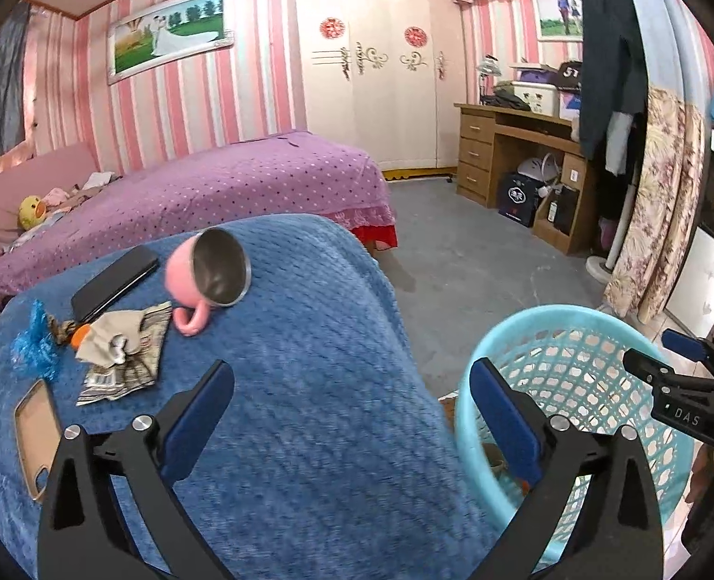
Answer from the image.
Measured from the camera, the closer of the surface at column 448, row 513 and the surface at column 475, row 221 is the surface at column 448, row 513.
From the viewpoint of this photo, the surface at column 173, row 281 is 24 cm away.
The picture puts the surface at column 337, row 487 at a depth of 13 cm.
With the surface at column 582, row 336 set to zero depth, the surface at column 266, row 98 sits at 198 cm.
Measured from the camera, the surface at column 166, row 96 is 183 cm away.
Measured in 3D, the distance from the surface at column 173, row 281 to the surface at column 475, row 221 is 176 cm.
